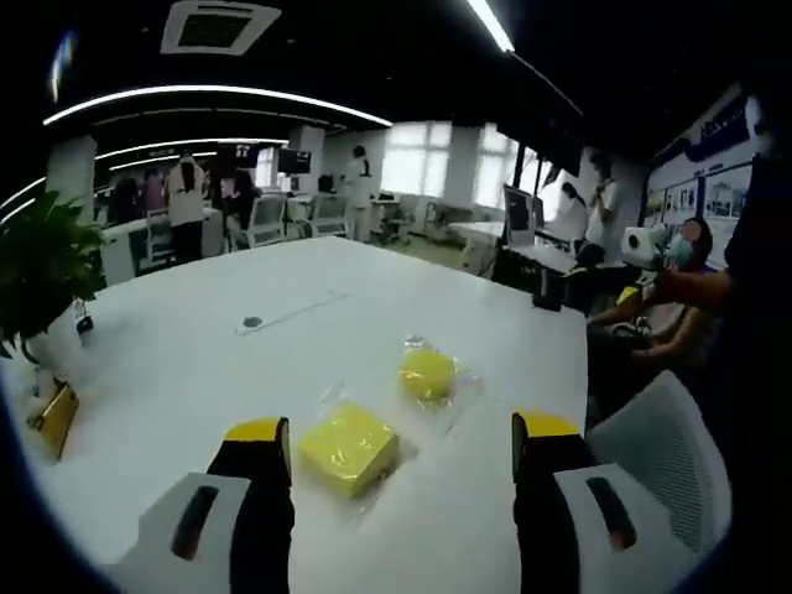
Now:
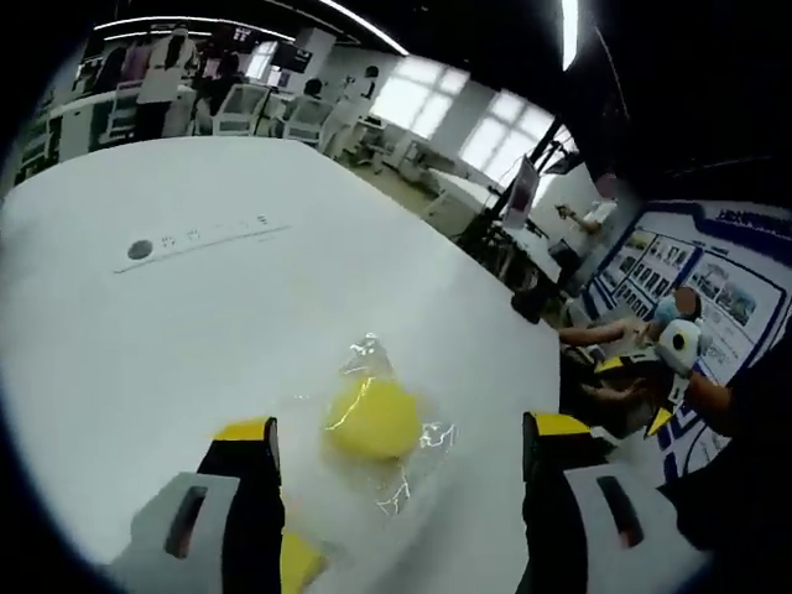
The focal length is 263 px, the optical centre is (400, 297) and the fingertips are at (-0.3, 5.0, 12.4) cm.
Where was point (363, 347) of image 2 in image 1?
[415, 342]
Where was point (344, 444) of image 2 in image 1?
[408, 386]
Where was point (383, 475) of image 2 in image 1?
[437, 407]
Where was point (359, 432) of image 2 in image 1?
[416, 379]
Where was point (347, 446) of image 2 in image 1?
[410, 386]
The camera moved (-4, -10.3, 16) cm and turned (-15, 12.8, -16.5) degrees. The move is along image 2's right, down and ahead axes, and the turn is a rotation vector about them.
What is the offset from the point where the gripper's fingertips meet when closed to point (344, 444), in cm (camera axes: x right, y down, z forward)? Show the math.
Same point in image 1: (408, 386)
Lens distortion: too large to triangulate
Depth ≈ 17.2 cm
Right of the camera ≈ -4.2 cm
Down from the camera ≈ 11.0 cm
From the fingertips = (right, down, depth) - fingertips = (-4.2, 11.0, 17.2) - (-0.3, 5.0, 12.4) = (-3.9, 6.0, 4.8) cm
If I closed now, would that point be between the fingertips? no
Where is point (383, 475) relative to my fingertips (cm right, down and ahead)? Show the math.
Same point in image 1: (437, 407)
Lens distortion: too large to triangulate
Depth ≈ 19.3 cm
Right of the camera ≈ -1.5 cm
Down from the camera ≈ 15.7 cm
From the fingertips = (right, down, depth) - fingertips = (-1.5, 15.7, 19.3) - (-0.3, 5.0, 12.4) = (-1.2, 10.7, 6.9) cm
If I closed now, would that point be between the fingertips? no
